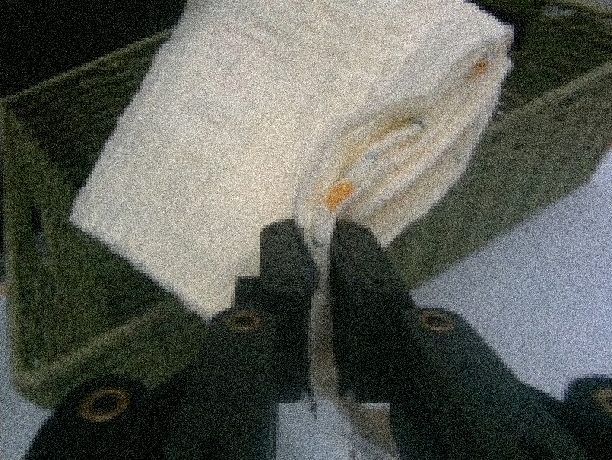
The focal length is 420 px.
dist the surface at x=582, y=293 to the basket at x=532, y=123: 0.125 m
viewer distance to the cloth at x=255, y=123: 0.152 m
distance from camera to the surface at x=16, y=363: 0.149 m
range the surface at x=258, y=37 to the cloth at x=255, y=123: 0.041 m
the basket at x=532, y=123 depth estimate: 0.225 m
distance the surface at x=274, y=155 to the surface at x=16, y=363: 0.124 m
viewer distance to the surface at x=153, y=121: 0.164 m
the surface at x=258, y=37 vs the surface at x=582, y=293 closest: The surface at x=258, y=37
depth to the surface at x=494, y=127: 0.211 m
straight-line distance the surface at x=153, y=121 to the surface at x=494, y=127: 0.161 m
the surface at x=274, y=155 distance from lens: 0.140 m
